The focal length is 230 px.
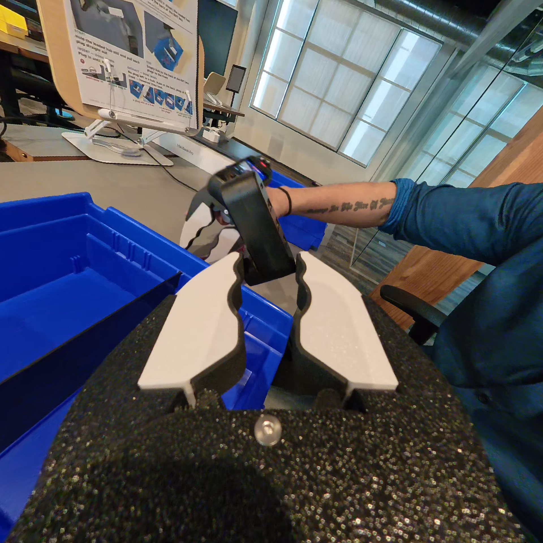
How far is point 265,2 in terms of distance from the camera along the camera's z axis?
13.750ft

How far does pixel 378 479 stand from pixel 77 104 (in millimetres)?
660

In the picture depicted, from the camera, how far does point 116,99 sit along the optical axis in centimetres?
48.0

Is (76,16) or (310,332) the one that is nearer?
(310,332)

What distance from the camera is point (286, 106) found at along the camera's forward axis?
192.98 inches

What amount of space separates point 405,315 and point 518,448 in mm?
811

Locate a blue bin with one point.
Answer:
(58, 264)

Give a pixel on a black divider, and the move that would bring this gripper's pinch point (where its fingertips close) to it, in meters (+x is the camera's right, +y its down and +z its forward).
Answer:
(73, 362), offset (-0.153, 0.081, 0.035)

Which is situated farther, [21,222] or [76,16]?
[76,16]

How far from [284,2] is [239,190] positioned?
252.92 inches

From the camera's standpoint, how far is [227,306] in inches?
3.42

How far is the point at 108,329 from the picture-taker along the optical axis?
0.194 m

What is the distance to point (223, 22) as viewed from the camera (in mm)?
3507

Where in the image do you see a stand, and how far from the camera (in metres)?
(60, 72), 0.403 metres

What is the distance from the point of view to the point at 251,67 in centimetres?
479.1

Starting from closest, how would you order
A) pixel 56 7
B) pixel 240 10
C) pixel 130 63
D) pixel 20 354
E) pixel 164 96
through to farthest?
pixel 20 354 → pixel 56 7 → pixel 130 63 → pixel 164 96 → pixel 240 10

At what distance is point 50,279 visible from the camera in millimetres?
270

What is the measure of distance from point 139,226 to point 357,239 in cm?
348.8

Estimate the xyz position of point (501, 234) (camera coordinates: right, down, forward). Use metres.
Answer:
(0.370, -0.060, 0.366)

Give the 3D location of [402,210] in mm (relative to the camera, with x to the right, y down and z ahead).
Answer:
(278, -129, 481)
